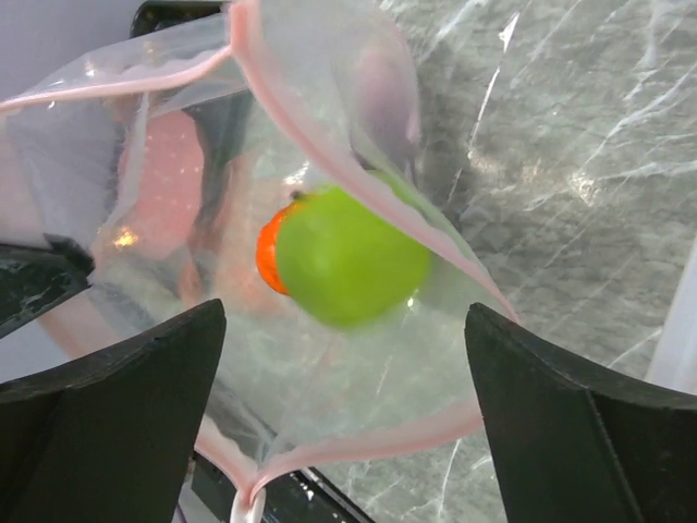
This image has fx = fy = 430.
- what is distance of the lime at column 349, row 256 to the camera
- 0.227 m
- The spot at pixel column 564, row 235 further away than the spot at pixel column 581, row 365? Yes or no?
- Yes
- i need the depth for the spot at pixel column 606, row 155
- 0.274 m
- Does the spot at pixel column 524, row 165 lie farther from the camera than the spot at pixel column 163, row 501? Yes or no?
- Yes
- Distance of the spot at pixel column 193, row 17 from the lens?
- 0.517 m
